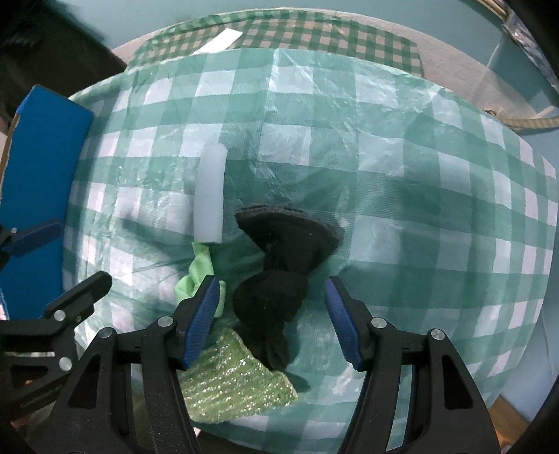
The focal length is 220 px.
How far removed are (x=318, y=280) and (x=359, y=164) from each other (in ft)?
0.27

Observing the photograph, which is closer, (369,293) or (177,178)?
(369,293)

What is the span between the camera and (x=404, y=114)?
0.13 metres

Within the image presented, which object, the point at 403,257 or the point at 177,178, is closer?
the point at 403,257

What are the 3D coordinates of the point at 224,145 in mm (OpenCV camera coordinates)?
(-34, -60, 151)

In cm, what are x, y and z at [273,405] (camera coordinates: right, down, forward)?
(0.2, 13.5, 12.1)

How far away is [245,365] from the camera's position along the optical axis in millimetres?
123

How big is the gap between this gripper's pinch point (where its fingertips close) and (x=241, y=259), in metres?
0.03

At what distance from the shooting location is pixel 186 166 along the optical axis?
0.512 feet

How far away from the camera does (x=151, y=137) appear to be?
0.17 m

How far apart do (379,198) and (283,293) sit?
0.285ft

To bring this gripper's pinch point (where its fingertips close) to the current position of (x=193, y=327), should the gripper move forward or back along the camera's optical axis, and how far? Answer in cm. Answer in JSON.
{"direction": "back", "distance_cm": 5.3}

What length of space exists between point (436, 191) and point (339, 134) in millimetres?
84

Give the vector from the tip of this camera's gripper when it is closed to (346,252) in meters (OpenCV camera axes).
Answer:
(0.047, -0.020, 0.003)

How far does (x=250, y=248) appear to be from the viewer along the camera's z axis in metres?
0.14

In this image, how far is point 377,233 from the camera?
0.13 meters

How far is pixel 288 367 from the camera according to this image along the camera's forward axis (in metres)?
0.13

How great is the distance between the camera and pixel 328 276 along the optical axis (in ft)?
0.44

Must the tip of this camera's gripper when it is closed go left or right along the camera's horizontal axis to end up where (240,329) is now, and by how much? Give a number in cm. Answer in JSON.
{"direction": "left", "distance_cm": 2.2}

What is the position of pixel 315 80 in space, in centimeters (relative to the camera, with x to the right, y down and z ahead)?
(3.6, -11.6, 14.0)

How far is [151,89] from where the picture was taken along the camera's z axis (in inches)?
6.70

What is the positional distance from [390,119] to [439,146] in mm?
46

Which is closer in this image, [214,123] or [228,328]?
[228,328]

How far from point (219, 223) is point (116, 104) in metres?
0.21

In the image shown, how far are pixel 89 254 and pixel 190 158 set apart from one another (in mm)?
163
